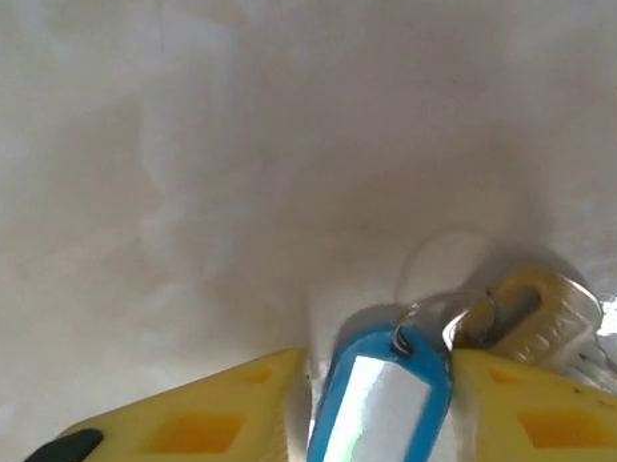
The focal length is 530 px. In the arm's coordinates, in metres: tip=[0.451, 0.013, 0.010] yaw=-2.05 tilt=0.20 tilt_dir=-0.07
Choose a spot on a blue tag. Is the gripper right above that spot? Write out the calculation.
Blue tag: at (379, 412)
Spot straight below the gripper: (382, 373)
Offset right in the picture ≈ 0.000 m
Offset up in the picture ≈ -0.003 m
Picture right, in the arm's axes = (cos(yaw), sin(yaw)) = (cos(-2.05), sin(-2.05)) = (-0.461, -0.887)
Picture up, in the arm's axes = (-sin(yaw), cos(yaw)) = (0.887, -0.461)
Move = offset right × picture right + offset up × picture up = 0.000 × (-0.461, -0.887) + (-0.003) × (0.887, -0.461) = (-0.003, 0.001) m
New position = tip + move = (0.451, 0.013) + (-0.003, 0.001) = (0.448, 0.014) m
Distance to move = √((-0.003)² + 0.001²) = 0.003 m
Lined up (within 0.02 m)? 0.003 < 0.02, so yes
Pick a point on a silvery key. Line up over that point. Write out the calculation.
Silvery key: at (551, 318)
Spot straight below the gripper: (382, 373)
Offset right in the picture ≈ 0.029 m
Offset up in the picture ≈ 0.012 m
Picture right, in the arm's axes = (cos(yaw), sin(yaw)) = (cos(-2.05), sin(-2.05)) = (-0.461, -0.887)
Picture up, in the arm's axes = (-sin(yaw), cos(yaw)) = (0.887, -0.461)
Move = offset right × picture right + offset up × picture up = 0.029 × (-0.461, -0.887) + 0.012 × (0.887, -0.461) = (-0.003, -0.031) m
New position = tip + move = (0.451, 0.013) + (-0.003, -0.031) = (0.448, -0.018) m
Distance to move = √((-0.003)² + (-0.031)²) = 0.031 m
Lined up before the move (within 0.02 m)? 0.031 ≥ 0.02, so no
